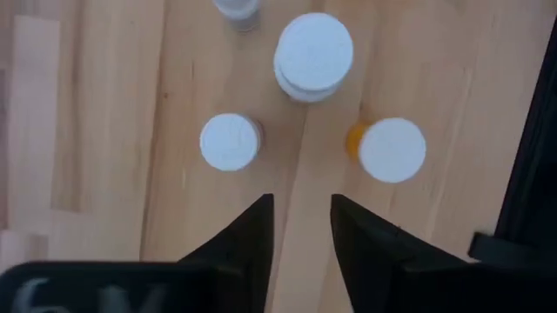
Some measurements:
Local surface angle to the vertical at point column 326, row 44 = 87°
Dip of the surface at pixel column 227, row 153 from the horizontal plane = 3°
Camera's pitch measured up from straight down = 7°
